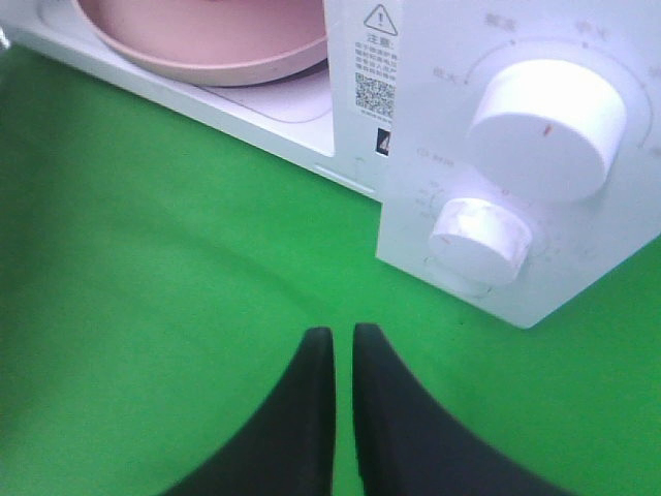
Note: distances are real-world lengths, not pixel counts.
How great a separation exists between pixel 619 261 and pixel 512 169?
0.229 ft

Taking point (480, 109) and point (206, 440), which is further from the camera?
point (206, 440)

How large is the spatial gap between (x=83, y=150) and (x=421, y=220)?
247 mm

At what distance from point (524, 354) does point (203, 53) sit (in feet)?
0.854

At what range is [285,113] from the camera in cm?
29.8

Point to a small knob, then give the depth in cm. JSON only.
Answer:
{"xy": [481, 238], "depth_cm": 18.2}

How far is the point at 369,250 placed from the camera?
0.311 m

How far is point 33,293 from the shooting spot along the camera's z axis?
30.9 centimetres

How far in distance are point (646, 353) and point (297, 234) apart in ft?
0.674

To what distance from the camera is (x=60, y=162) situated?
347 millimetres

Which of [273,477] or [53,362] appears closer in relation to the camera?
[273,477]

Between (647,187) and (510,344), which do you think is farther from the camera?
(510,344)

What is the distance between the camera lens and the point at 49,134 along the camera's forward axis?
35.7cm

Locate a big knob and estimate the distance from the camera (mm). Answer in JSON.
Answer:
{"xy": [547, 124], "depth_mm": 119}

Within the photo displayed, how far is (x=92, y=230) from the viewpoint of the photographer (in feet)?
1.063

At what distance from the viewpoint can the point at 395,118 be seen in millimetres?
170

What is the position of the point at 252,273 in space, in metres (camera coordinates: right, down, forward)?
(-0.047, 0.027, 0.308)

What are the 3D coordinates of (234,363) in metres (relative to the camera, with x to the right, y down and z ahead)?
(-0.053, 0.075, 0.287)

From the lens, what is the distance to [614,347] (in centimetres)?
28.6
